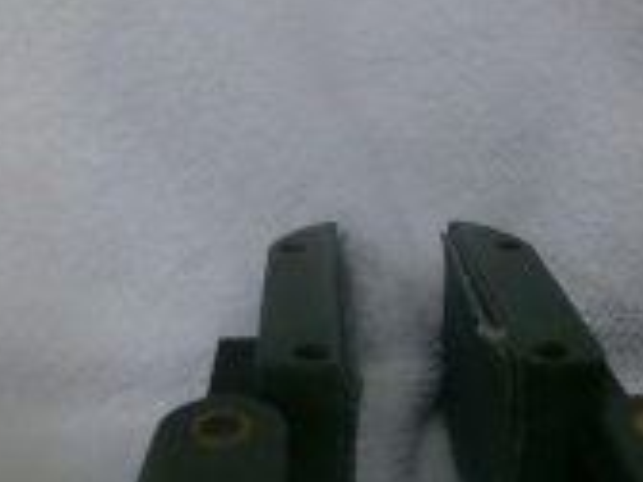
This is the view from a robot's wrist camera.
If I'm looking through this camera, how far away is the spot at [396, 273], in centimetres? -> Approximately 10.8 cm
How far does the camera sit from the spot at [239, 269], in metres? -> Approximately 0.119 m
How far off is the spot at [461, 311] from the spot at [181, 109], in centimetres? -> Approximately 6.9 cm
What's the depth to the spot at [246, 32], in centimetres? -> Approximately 14.4 cm
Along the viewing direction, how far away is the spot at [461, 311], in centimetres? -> Approximately 8.7 cm
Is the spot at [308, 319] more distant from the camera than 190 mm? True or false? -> False
